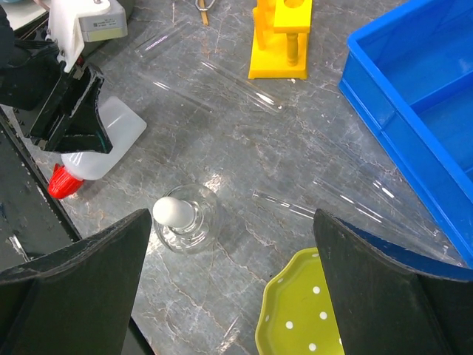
[request] Which is the closer of the green plate at (298, 323) and the bottle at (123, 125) to the gripper's fingertips?
[reply] green plate
[request] If the robot picked up the white stopper and set it down at the bottle, would the object move farther from the camera or closer to the camera?
[reply] farther
[request] To place the green plate at (298, 323) at the white stopper, which direction across the image would it travel, left or right?
[reply] left
